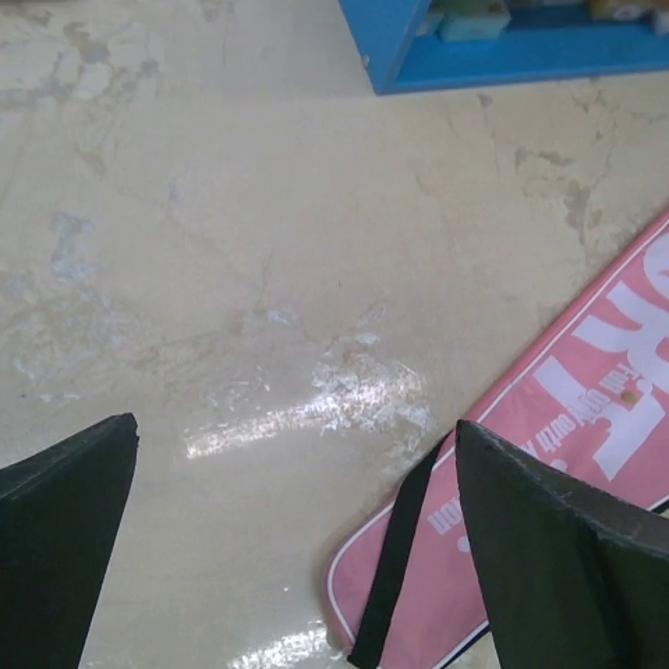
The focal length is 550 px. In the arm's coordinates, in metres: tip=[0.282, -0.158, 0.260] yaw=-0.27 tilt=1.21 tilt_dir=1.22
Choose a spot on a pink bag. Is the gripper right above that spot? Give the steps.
Pink bag: at (666, 324)
Spot straight below the gripper: (233, 496)
Gap right in the picture ≈ 0.365 m
Gap up in the picture ≈ 0.149 m
Picture right, in the arm's axes = (cos(yaw), sin(yaw)) = (cos(-0.27), sin(-0.27)) = (0.964, -0.267)
Picture up, in the arm's axes = (-sin(yaw), cos(yaw)) = (0.267, 0.964)
Move = gap right · picture right + gap up · picture up = 0.365 · (0.964, -0.267) + 0.149 · (0.267, 0.964) = (0.392, 0.046) m
Goal = tip + move = (0.282, -0.158) + (0.392, 0.046) = (0.674, -0.112) m
Distance to move = √(0.392² + 0.046²) = 0.395 m
Lined up (within 0.02 m)? 0.395 ≥ 0.02, so no
